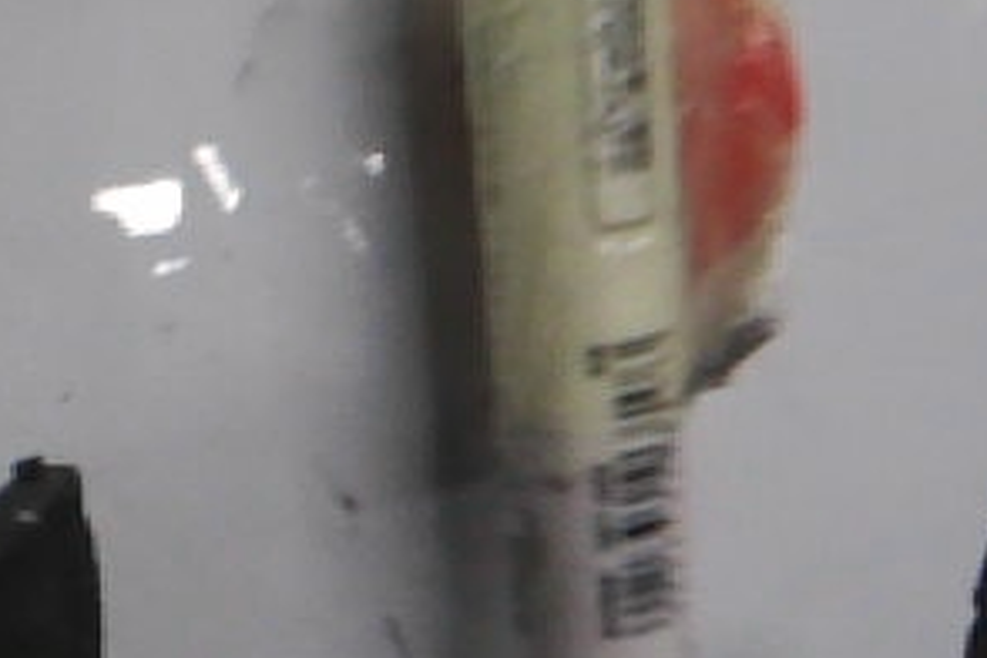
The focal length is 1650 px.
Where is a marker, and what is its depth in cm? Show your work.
Location: (565, 1)
Opposite edges: (479, 188), (677, 176)
Span in the image = √((677 - 479)² + (188 - 176)²) = 198 px
Physical span ≈ 1.6 cm
Depth = focal length · physical span / span in the image = 1650 · 1.6 / 198 = 13.3 cm
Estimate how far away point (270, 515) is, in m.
0.148
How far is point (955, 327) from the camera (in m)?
0.170
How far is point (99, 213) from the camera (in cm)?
14.1
